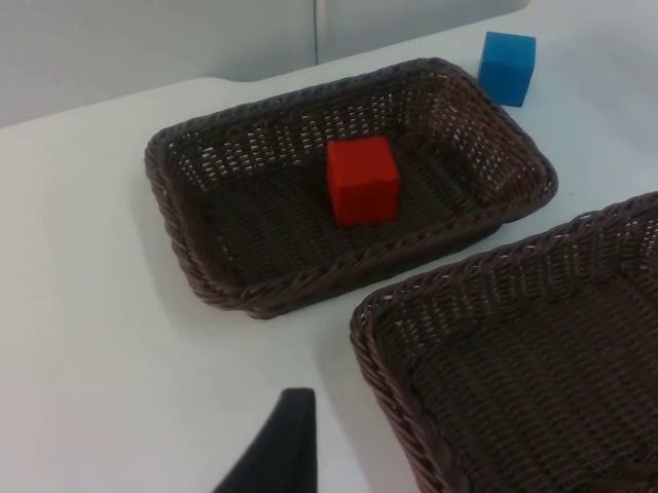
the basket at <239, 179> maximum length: 0.292 m
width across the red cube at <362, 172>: 0.057 m
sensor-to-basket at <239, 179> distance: 0.553 m
